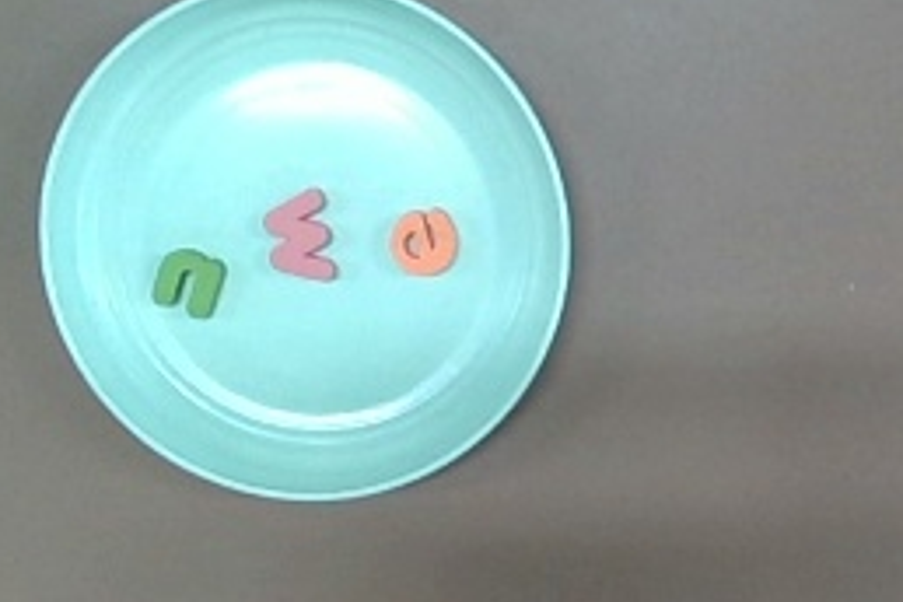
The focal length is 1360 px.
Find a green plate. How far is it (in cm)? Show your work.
Location: (306, 435)
Endpoints: (40, 238), (572, 238)
Size in the image = 572 − 40 = 532 px
Real size ≈ 20.0 cm
Depth = focal length × real size / size in the image = 1360 × 20.0 / 532 = 51.1 cm
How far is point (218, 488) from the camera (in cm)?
54.9
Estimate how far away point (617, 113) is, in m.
0.528
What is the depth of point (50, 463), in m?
0.547
